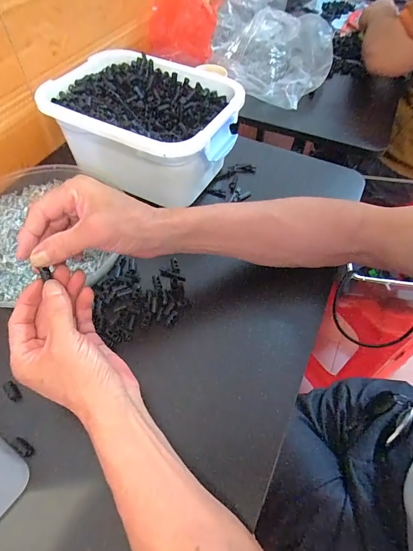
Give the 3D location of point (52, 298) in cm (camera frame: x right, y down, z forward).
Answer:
(-13.4, 2.0, 28.5)

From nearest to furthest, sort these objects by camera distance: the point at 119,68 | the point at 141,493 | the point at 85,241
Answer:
the point at 141,493 → the point at 85,241 → the point at 119,68

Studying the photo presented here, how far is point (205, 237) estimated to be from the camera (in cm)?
33.7

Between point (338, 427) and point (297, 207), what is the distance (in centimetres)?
31.8

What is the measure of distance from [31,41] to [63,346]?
0.455m

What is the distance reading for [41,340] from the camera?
0.297 metres

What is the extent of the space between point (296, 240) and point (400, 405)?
28.6cm

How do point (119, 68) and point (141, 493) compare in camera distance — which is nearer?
point (141, 493)

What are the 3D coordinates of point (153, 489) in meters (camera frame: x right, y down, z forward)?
(-0.040, 0.160, 0.245)

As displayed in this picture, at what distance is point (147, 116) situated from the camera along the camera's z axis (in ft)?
1.618

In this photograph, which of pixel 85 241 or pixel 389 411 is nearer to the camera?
pixel 85 241

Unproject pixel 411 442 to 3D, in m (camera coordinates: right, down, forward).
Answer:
(0.259, 0.211, 0.414)

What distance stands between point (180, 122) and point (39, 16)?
9.44 inches

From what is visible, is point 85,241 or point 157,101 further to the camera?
point 157,101

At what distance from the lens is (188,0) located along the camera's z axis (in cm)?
59.1

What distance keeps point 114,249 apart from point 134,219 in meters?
0.033

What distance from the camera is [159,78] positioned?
0.504m

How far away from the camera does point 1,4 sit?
40.9 cm

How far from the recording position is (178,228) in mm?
318

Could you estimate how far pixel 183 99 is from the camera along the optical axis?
1.610 feet

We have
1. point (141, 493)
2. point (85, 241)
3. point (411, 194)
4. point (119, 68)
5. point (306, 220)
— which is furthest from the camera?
point (411, 194)

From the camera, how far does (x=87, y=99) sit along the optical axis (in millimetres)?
460

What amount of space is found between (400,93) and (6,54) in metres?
0.735
